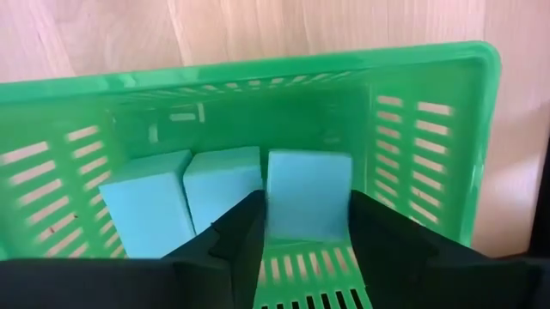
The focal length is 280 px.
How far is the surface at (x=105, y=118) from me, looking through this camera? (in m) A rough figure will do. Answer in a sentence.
The camera is separated from the surface at (x=105, y=118) by 0.13 m.
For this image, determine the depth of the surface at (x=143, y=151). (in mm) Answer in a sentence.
The z-distance from the camera to the surface at (x=143, y=151) is 140 mm.
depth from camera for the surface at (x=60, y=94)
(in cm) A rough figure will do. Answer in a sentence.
The z-distance from the camera to the surface at (x=60, y=94) is 8 cm.
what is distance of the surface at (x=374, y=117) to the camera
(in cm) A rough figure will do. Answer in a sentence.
In camera coordinates, the surface at (x=374, y=117) has a depth of 15 cm.
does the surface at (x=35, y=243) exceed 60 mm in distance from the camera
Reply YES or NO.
YES.
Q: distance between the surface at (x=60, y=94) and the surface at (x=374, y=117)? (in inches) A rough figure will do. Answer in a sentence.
The straight-line distance between the surface at (x=60, y=94) and the surface at (x=374, y=117) is 5 in.
